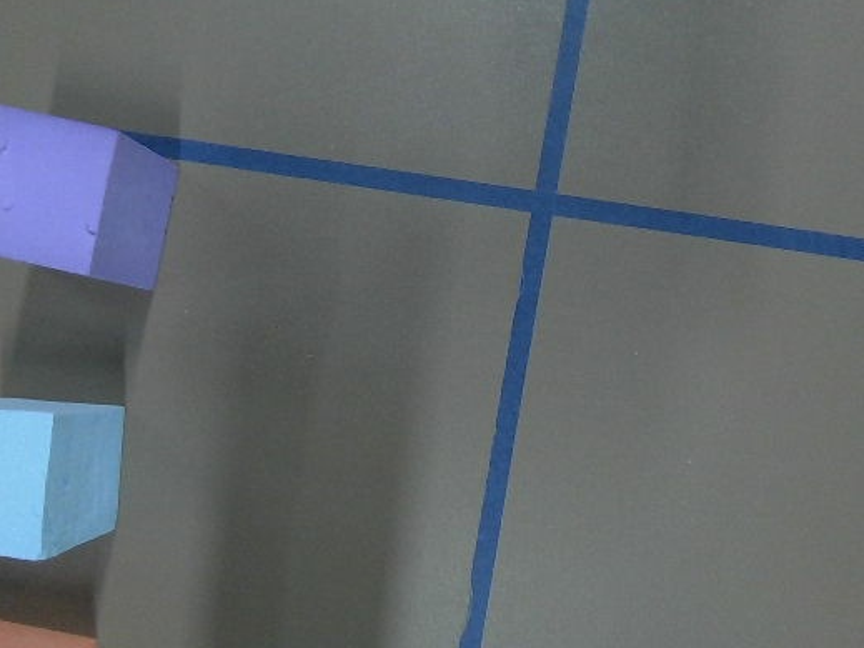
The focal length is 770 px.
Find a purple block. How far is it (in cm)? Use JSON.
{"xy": [60, 194], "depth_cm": 31.0}
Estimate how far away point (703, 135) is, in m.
0.36
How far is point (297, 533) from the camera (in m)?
0.37
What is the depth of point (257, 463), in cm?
36.8
